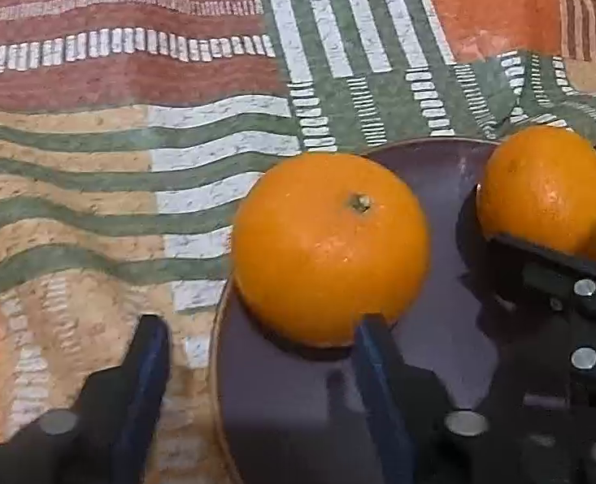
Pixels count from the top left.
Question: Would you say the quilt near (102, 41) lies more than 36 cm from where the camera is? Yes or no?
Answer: no

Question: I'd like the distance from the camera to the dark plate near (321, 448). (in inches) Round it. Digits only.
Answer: 6

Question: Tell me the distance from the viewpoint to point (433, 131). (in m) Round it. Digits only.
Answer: 0.26

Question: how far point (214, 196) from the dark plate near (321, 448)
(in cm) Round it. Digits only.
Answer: 12

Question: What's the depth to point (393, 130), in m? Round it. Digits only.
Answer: 0.26

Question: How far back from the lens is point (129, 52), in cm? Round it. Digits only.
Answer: 23

